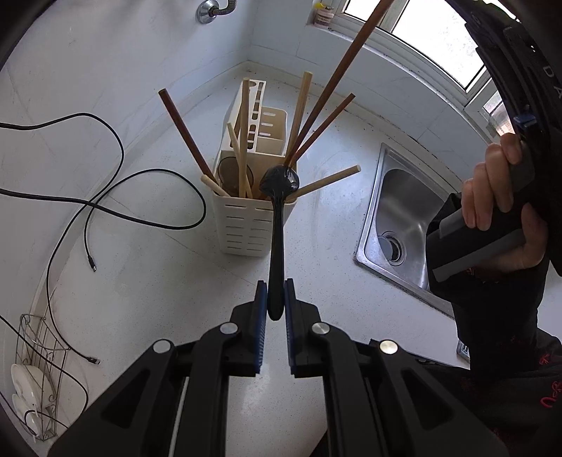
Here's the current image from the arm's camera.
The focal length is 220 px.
The scene depth at the point at (x=202, y=352) is 6.5 cm.
The distance from the camera to the point at (x=188, y=225) comes out to 33.8 cm.
The distance from the point at (x=222, y=73) to the point at (x=358, y=361) is 66.5 cm.
